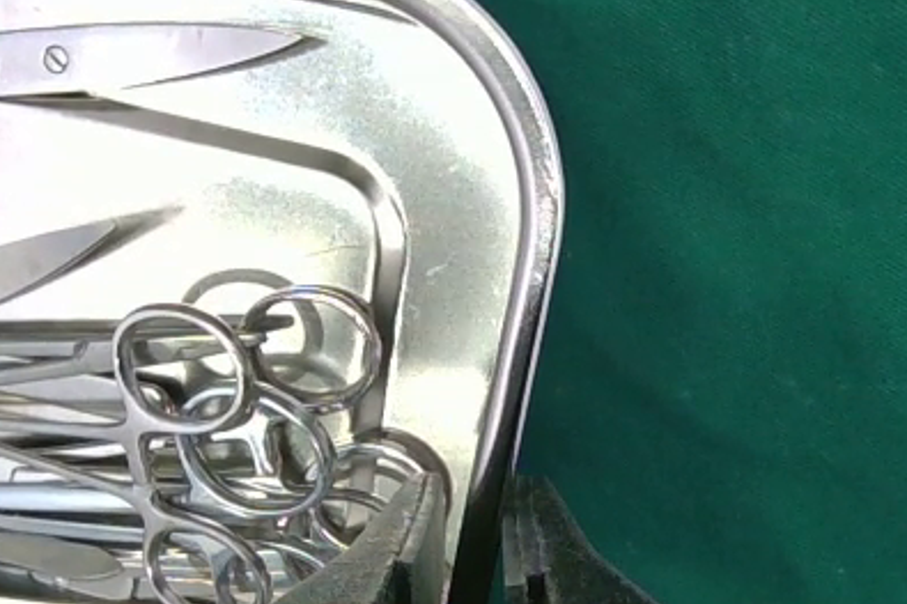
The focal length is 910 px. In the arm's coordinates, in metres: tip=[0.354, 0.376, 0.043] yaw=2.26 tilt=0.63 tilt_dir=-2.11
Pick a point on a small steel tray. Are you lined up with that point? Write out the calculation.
Small steel tray: pixel (377, 164)
Going straight down, the gripper lands at: (491, 466)
Offset right in the image: about -0.021 m
Offset up in the image: about 0.051 m
Image right, in the arm's axes = (cos(yaw), sin(yaw)) = (cos(2.26), sin(2.26)) = (-0.636, 0.772)
Image up, in the arm's axes = (-sin(yaw), cos(yaw)) = (-0.772, -0.636)
Move = offset right * image right + offset up * image up = -0.021 * (-0.636, 0.772) + 0.051 * (-0.772, -0.636) = (-0.026, -0.049) m
New position = tip + move = (0.354, 0.376) + (-0.026, -0.049) = (0.328, 0.327) m
Length of the move = sqrt((-0.026)^2 + (-0.049)^2) = 0.055 m
Lined up (within 0.02 m)? 0.055 >= 0.02, so no
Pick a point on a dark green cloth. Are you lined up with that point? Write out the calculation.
Dark green cloth: pixel (892, 375)
Going straight down, the gripper lands at: (491, 466)
Offset right in the image: about 0.066 m
Offset up in the image: about 0.018 m
Image right, in the arm's axes = (cos(yaw), sin(yaw)) = (cos(2.26), sin(2.26)) = (-0.636, 0.772)
Image up, in the arm's axes = (-sin(yaw), cos(yaw)) = (-0.772, -0.636)
Move = offset right * image right + offset up * image up = 0.066 * (-0.636, 0.772) + 0.018 * (-0.772, -0.636) = (-0.056, 0.040) m
New position = tip + move = (0.354, 0.376) + (-0.056, 0.040) = (0.298, 0.416) m
Length of the move = sqrt((-0.056)^2 + 0.040^2) = 0.069 m
Lined up (within 0.02 m)? 0.069 >= 0.02, so no
